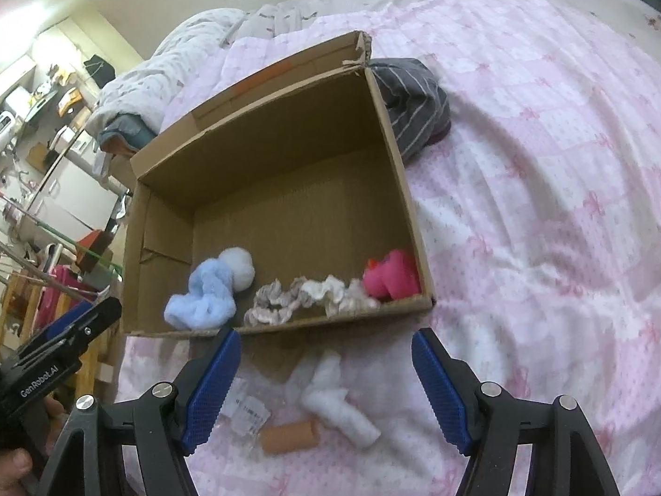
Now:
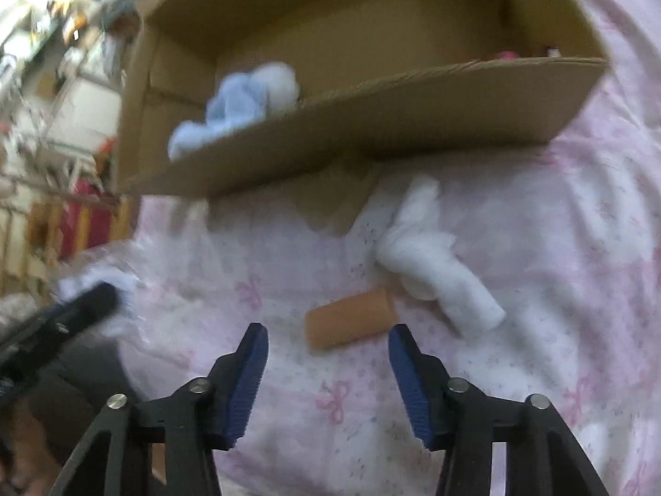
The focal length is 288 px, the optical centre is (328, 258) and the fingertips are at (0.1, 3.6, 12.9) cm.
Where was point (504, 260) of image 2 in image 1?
[382, 401]
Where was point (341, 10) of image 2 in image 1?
[288, 196]
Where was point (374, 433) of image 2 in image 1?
out of view
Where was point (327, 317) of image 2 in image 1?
[274, 434]
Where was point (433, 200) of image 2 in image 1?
[336, 366]
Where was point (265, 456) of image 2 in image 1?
out of view
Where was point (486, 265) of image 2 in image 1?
[369, 405]
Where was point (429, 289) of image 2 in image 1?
[329, 422]
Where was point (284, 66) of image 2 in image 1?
[244, 252]
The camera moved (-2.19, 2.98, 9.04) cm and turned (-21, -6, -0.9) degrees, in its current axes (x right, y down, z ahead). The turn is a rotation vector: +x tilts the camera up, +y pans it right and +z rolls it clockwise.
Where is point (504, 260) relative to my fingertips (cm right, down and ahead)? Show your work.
In image 1: (382, 401)
Lens distortion: too large to triangulate
Depth by eye ≈ 11.1 cm
Right of the camera ≈ 7.8 cm
Down from the camera ≈ 0.1 cm
Offset = (right, down, depth) - fingertips = (7.8, 0.1, 11.1) - (0.1, 3.6, 12.9) = (7.7, -3.5, -1.8) cm
Is that point where the fingertips would close? no
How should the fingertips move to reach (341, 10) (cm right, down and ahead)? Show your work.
In image 1: (288, 196)
Lens distortion: too large to triangulate
Depth by eye ≈ 17.3 cm
Right of the camera ≈ 1.1 cm
Down from the camera ≈ -20.6 cm
Offset = (right, down, depth) - fingertips = (1.1, -20.6, 17.3) - (0.1, 3.6, 12.9) = (1.0, -24.2, 4.4) cm
Is that point where the fingertips would close? no
